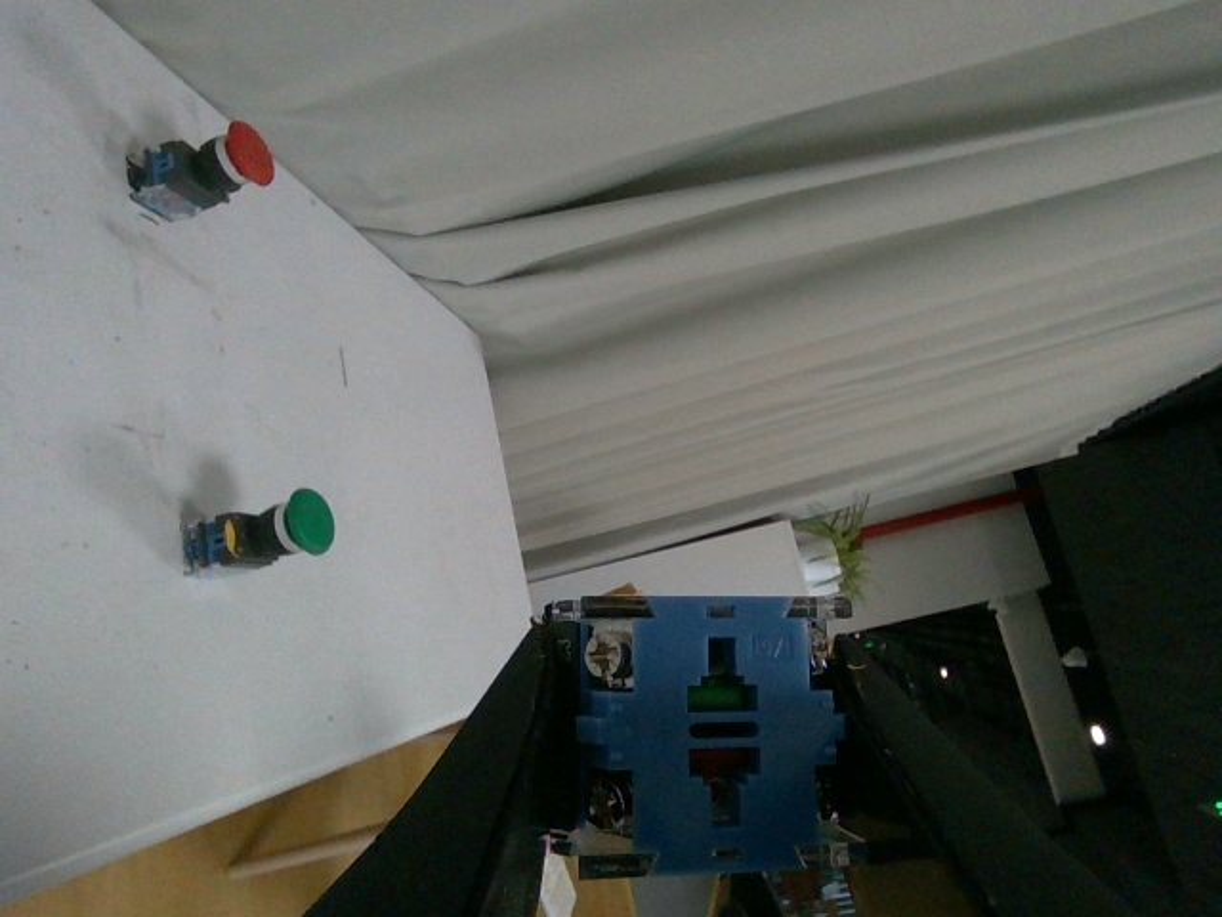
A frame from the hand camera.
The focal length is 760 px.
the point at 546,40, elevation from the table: 250 mm
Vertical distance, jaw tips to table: 297 mm
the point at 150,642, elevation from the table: 0 mm
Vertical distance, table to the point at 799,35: 426 mm
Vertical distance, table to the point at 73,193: 0 mm
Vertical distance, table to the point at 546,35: 251 mm
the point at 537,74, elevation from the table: 234 mm
